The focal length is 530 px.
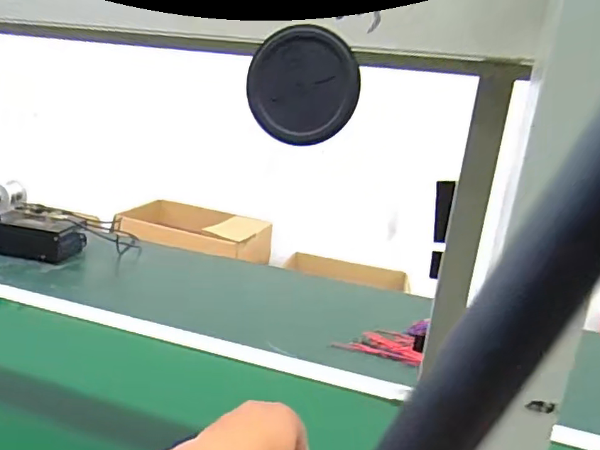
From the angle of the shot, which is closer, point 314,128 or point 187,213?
point 314,128

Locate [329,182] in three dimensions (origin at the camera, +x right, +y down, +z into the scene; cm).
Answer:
(16.0, -22.8, 288.2)

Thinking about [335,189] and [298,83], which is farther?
[335,189]

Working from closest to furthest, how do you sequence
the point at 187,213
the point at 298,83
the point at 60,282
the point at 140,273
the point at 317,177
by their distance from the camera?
the point at 298,83 → the point at 60,282 → the point at 140,273 → the point at 187,213 → the point at 317,177

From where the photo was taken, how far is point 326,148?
9.348 feet

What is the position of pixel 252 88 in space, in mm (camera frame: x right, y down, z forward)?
(-27, -77, 296)

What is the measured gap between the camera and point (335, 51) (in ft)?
0.915

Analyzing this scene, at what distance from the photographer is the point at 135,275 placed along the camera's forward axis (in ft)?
3.986

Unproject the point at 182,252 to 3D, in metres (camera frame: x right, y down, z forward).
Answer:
(-0.287, 0.067, 1.274)

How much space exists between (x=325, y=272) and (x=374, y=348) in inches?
56.05

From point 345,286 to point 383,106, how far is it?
1705 mm

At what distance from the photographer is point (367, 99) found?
267.1 cm

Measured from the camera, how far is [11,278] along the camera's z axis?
933 millimetres

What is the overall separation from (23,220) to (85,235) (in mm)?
139

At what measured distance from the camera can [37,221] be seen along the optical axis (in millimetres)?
1095

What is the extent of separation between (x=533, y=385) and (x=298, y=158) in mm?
2701

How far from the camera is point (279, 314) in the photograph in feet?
3.850

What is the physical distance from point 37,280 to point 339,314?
1.985 ft

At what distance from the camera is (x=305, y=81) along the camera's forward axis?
287 mm

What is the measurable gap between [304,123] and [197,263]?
1009 mm

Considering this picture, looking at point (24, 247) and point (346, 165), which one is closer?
point (24, 247)

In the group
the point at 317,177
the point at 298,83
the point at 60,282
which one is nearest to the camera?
the point at 298,83

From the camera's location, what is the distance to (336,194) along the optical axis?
113.23 inches
